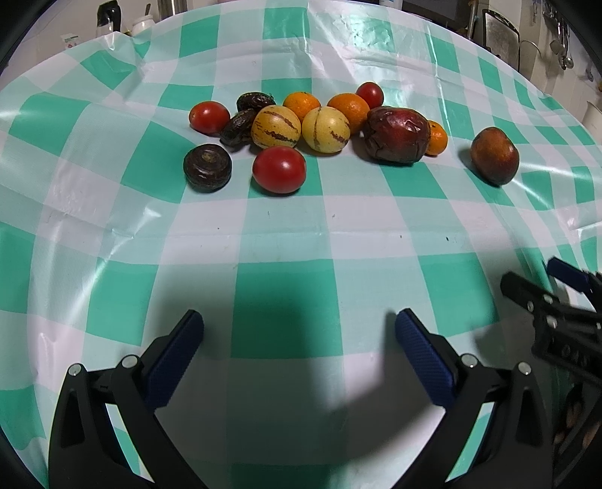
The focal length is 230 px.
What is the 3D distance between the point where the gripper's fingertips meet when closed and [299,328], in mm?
19

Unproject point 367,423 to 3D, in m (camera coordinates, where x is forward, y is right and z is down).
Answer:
(0.083, 0.031, 0.083)

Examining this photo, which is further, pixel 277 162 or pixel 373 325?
pixel 277 162

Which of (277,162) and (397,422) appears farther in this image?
(277,162)

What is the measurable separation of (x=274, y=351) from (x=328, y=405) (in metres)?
0.038

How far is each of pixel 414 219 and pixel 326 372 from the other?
0.399 ft

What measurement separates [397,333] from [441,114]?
0.272 meters

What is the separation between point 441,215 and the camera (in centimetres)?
16.0

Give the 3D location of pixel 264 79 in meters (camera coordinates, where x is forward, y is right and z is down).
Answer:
(0.201, -0.039, -0.182)

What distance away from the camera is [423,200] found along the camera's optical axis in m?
0.168

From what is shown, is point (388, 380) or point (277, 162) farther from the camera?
point (277, 162)

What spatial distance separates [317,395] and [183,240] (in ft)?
0.413

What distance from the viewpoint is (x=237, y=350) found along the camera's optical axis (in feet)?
0.344

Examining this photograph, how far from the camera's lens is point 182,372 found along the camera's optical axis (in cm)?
7.8

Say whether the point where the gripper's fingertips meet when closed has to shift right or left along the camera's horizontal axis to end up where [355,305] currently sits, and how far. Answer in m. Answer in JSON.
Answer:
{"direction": "right", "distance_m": 0.030}

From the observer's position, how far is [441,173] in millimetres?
195

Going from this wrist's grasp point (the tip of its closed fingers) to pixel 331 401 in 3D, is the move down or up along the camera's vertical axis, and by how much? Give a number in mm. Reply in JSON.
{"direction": "down", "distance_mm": 38}

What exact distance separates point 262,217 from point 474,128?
1.008 feet

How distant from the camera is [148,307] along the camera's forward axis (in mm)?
114

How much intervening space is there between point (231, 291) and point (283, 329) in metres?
0.036

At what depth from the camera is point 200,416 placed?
83mm

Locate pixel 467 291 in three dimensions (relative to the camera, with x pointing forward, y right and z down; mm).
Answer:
(121, 110, 29)

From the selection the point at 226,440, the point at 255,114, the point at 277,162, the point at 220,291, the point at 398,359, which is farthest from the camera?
the point at 255,114

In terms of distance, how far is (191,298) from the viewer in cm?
12.0

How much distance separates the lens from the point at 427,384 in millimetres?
68

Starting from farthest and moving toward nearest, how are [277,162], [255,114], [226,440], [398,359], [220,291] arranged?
[255,114], [277,162], [220,291], [398,359], [226,440]

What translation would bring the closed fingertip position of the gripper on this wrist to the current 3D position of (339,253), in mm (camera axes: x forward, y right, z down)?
(8, 24, -31)
